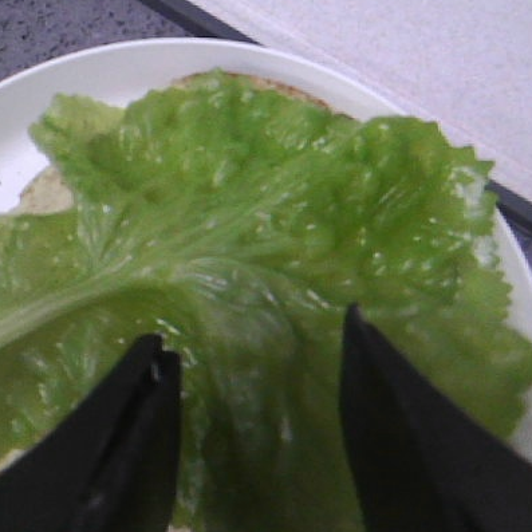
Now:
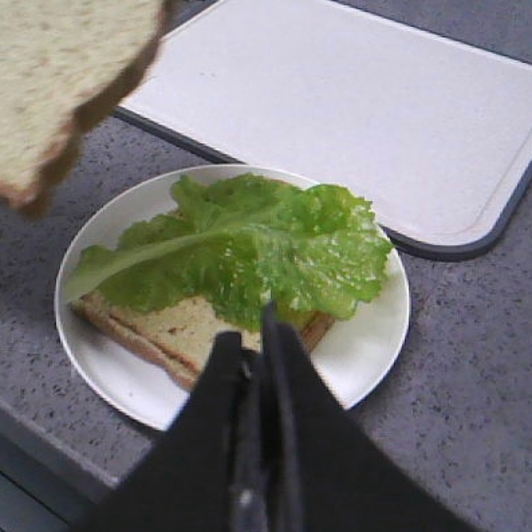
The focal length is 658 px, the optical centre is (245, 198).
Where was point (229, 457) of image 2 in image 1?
on the gripper
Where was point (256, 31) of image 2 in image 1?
out of view
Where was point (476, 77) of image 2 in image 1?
out of view
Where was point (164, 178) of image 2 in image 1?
[32, 76]
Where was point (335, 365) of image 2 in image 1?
out of view
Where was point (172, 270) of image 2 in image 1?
[16, 372]
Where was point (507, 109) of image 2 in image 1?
out of view
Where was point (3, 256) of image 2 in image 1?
out of view
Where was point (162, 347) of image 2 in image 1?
out of view
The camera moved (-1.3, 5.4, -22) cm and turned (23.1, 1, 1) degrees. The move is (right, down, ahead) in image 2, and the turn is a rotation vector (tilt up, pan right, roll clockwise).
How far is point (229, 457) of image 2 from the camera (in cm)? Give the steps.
Match in image 1: it moves with the camera, so can't triangulate
Depth by eye ≈ 7.5 cm
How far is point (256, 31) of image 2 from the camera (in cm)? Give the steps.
Match in image 1: out of view, so can't triangulate
Depth by eye ≈ 56.8 cm
